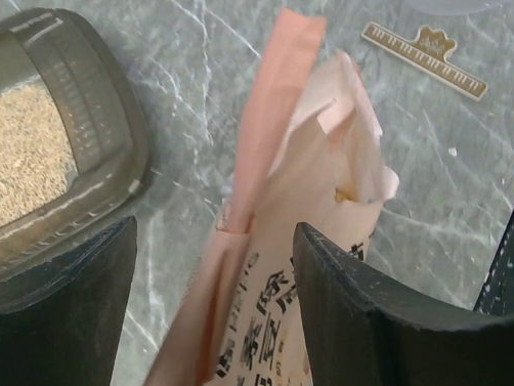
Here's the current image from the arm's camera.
<question>Cropping away the half of the image without the small tag @ (429, 51), which half would be kept, right or left?
A. left
B. right</question>
<answer>B</answer>
<question>Suppose a robot must pull the litter box @ (51, 46), not push it, so it ends up further off-centre in the image. Which side of the litter box @ (51, 46) should the gripper hold, right or left?
A. right
B. left</question>
<answer>B</answer>
